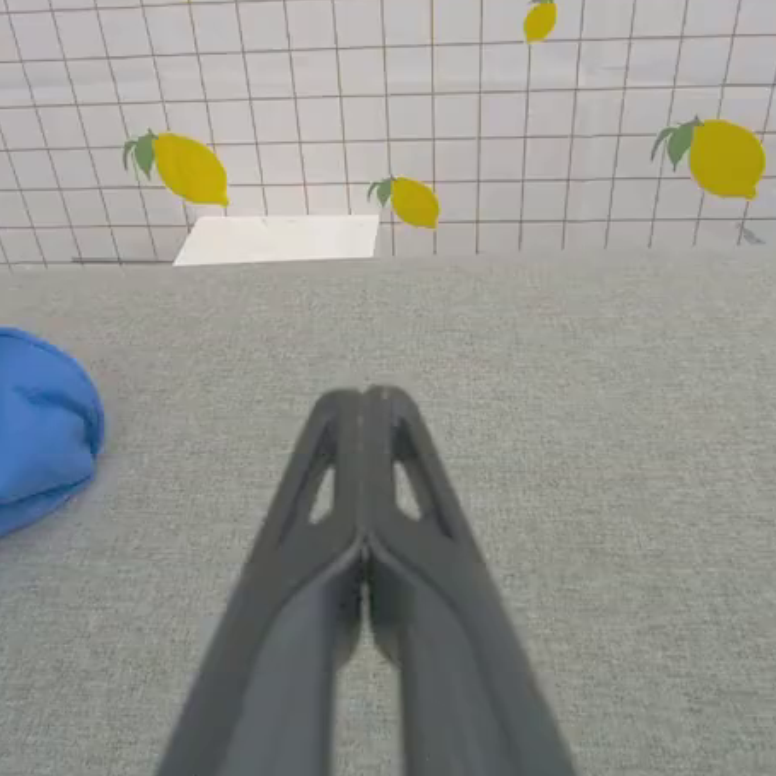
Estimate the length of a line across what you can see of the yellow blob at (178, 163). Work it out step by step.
Physical size: about 11.4 cm
Endpoints: (137, 138), (226, 192)
Size in the image = sqrt((226 - 137)^2 + (192 - 138)^2) = 104 px
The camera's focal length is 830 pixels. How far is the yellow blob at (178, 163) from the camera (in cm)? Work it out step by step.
Depth = focal length * physical size / size in the image = 830 * 11.4 / 104 = 91.0 cm
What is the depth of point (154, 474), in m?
0.305
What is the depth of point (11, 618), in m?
0.259
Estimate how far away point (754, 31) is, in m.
0.794
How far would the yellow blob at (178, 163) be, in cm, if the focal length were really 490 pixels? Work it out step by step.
Depth = focal length * physical size / size in the image = 490 * 11.4 / 104 = 53.7 cm
